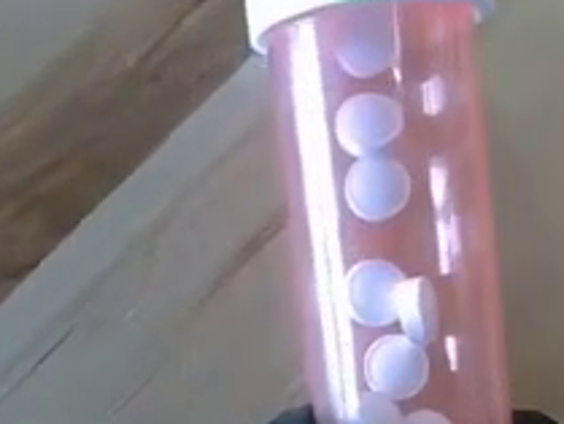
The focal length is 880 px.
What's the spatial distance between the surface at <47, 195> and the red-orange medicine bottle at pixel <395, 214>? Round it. 0.04 m
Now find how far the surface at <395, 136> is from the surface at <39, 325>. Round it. 0.05 m
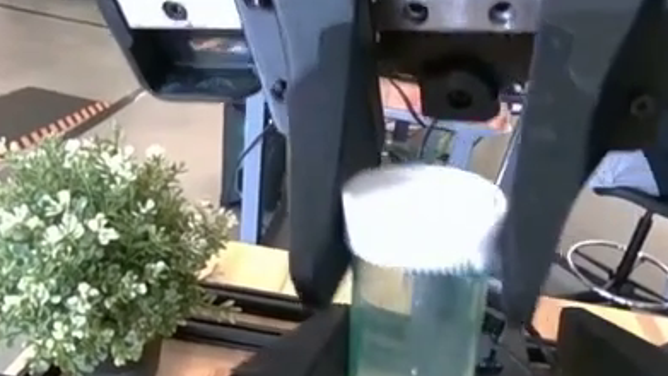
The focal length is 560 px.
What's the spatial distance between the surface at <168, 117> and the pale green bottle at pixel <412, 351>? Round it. 3.27 m
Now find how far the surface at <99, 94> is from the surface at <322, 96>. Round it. 3.55 m
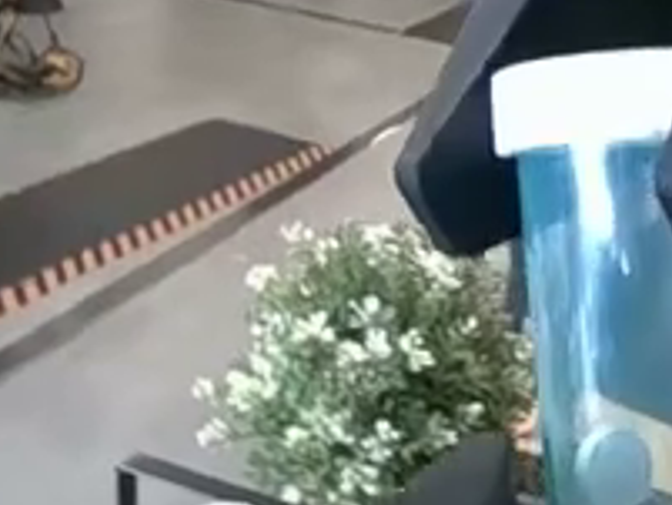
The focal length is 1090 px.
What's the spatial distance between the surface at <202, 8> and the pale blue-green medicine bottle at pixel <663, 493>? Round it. 5.12 m
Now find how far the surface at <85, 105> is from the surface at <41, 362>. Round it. 1.63 m
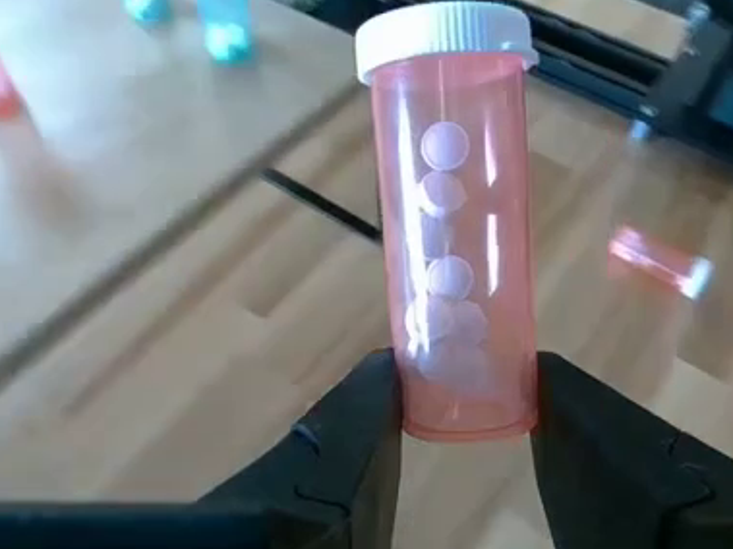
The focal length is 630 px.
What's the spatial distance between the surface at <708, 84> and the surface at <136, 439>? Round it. 0.48 m
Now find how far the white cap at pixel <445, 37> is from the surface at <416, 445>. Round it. 0.29 m
